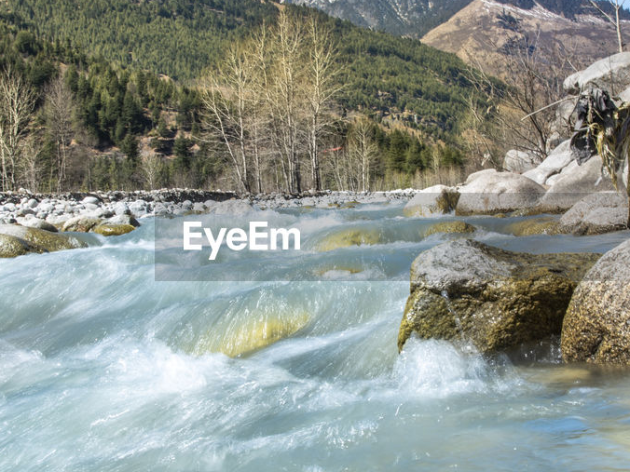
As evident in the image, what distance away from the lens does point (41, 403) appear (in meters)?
4.97

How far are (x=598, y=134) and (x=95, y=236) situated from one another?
12.2 m

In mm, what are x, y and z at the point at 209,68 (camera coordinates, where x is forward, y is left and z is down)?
(40284, 6555, -10475)

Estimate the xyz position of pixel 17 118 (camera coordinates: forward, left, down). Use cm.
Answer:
(3852, 1756, -695)

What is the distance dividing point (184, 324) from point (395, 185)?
57.8 metres

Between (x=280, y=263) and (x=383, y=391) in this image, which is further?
(x=280, y=263)

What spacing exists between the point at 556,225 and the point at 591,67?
26.2 feet

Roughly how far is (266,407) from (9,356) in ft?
11.2

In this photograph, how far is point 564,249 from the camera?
26.3ft

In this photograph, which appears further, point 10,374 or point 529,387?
point 10,374

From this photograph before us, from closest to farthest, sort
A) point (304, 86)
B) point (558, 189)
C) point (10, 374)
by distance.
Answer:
point (10, 374) → point (558, 189) → point (304, 86)

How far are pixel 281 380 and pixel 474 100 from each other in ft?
87.1

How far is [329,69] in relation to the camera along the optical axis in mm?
34715

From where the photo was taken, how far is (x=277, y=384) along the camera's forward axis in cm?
500

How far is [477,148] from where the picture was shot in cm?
3432

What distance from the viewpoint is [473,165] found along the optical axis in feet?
132

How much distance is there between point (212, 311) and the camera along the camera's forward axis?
6.73 m

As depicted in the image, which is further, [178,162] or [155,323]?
[178,162]

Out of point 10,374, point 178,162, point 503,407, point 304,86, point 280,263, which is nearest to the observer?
point 503,407

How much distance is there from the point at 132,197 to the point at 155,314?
962 inches

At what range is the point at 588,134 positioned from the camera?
19.3 feet

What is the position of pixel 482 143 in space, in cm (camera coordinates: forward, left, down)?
(3021, -796, -438)

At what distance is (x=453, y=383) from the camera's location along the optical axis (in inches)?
177
